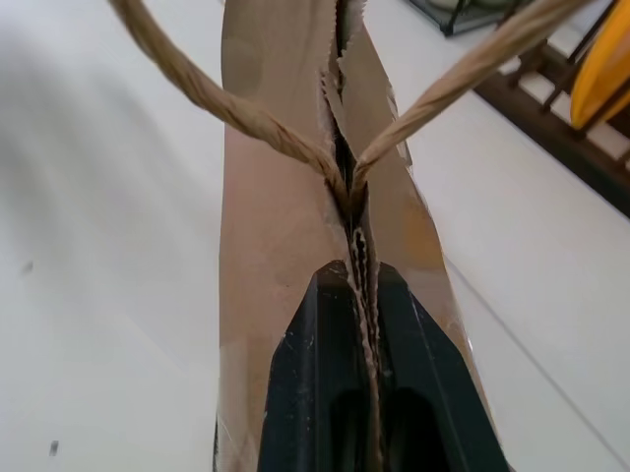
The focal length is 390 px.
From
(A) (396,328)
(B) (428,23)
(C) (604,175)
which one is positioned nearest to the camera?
(A) (396,328)

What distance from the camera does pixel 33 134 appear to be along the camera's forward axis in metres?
0.267

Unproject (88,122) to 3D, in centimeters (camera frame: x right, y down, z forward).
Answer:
(-16.2, -8.3, 28.1)

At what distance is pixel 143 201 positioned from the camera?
251 mm

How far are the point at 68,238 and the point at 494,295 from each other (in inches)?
10.61

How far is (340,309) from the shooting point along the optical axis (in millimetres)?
72

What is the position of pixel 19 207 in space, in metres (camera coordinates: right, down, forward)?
(-0.178, -0.017, 0.234)

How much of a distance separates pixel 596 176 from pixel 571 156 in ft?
0.080

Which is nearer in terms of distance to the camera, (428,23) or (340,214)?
(340,214)

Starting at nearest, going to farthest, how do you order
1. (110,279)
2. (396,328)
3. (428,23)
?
1. (396,328)
2. (110,279)
3. (428,23)

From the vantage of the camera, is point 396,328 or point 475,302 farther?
point 475,302

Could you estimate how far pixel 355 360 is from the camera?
0.063 m

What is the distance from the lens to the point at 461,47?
413 mm

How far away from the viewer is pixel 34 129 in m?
0.270

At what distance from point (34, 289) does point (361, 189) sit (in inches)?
8.10

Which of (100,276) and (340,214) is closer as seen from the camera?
(340,214)

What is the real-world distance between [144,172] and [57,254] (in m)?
0.075

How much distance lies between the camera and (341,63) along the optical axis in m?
0.101

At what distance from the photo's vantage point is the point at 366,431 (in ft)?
0.210

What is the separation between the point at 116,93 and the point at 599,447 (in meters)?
0.397

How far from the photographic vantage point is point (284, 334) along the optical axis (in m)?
0.072

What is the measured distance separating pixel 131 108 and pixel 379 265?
0.281m

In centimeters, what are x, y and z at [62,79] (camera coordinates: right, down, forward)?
(-19.6, -12.4, 30.3)
